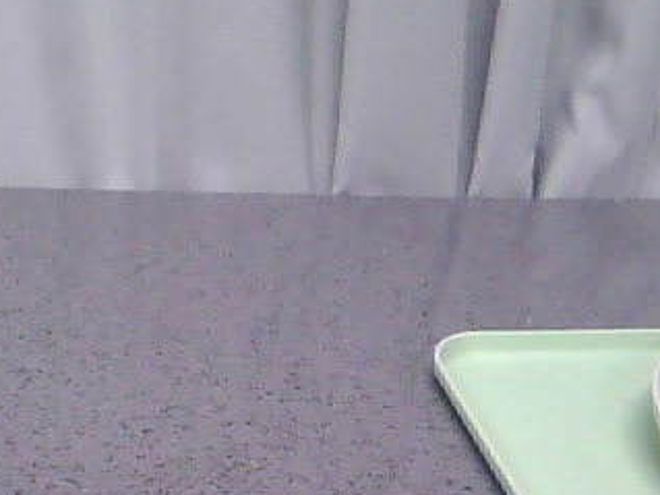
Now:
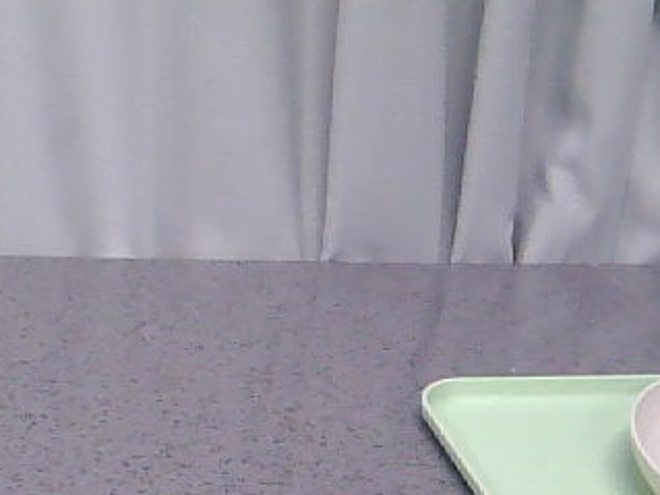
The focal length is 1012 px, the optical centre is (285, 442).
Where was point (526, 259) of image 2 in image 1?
[547, 194]
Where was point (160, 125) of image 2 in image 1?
[162, 48]
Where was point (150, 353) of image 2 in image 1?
[150, 299]
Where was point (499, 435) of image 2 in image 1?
[514, 394]
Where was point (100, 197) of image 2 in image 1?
[99, 126]
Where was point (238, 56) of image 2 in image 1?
out of view
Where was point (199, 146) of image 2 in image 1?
[203, 71]
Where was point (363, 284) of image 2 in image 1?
[374, 222]
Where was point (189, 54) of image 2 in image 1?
out of view
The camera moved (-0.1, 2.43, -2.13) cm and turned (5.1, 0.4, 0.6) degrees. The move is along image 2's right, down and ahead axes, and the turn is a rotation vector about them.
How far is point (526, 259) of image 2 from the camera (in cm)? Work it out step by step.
Same point in image 1: (547, 194)
Lens distortion: small
With the camera's turn undone = (547, 194) rotated by (-5.1, -0.4, -0.6) degrees = (533, 285)
Shift in y = 285 - 259 = 26 px
Pixels from centre = 285 - 442 = -157 px
Depth = (focal length * move down - pixels from centre * move ahead) / shift = (1012 * 2.43 - (-157) * (-2.13)) / 26 = (2459.16 - 334.41) / 26 = 2124.75 / 26 = 81.7 cm
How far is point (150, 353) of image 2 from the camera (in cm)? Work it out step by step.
Same point in image 1: (150, 299)
Lens distortion: small
With the camera's turn undone = (150, 299) rotated by (-5.1, -0.4, -0.6) degrees = (143, 391)
Shift in y = 391 - 353 = 38 px
Pixels from centre = 391 - 442 = -51 px
Depth = (focal length * move down - pixels from centre * move ahead) / shift = (1012 * 2.43 - (-51) * (-2.13)) / 38 = (2459.16 - 108.63) / 38 = 2350.53 / 38 = 61.9 cm
